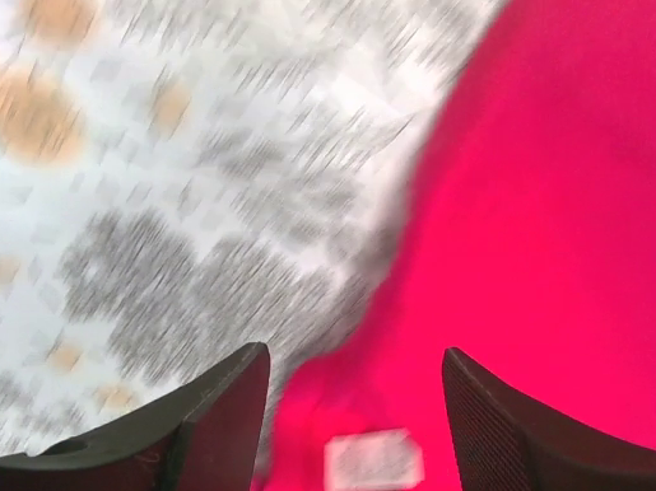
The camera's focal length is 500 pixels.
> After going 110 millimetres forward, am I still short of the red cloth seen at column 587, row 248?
no
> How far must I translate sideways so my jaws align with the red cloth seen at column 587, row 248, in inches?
right 4.0
